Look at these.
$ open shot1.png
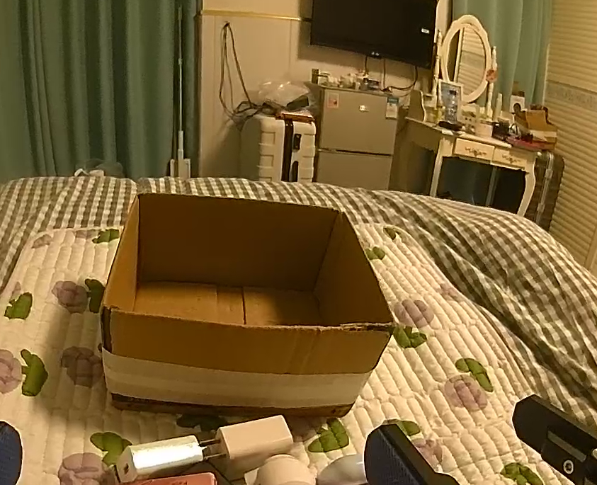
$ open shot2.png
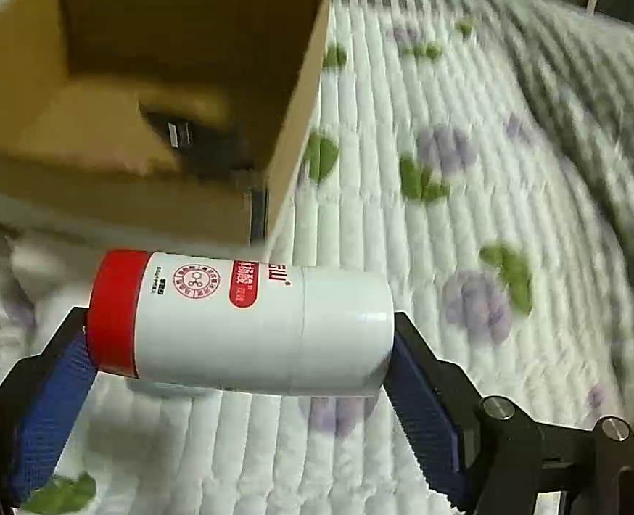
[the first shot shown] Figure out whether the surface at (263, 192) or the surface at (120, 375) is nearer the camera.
the surface at (120, 375)
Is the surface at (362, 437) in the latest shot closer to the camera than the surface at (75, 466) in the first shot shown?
yes
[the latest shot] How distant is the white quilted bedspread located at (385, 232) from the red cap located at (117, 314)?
21.5cm
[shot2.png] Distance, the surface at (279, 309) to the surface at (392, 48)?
35.7cm
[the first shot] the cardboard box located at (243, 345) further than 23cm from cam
yes
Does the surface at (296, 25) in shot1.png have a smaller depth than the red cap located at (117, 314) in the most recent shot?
no
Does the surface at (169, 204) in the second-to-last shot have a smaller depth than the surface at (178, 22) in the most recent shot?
no
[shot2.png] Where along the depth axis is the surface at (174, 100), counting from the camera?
32.7cm
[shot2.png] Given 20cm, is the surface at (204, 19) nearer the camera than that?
no
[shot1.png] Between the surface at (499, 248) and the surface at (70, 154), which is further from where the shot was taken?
the surface at (70, 154)
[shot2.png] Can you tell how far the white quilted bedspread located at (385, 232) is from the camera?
29.0cm
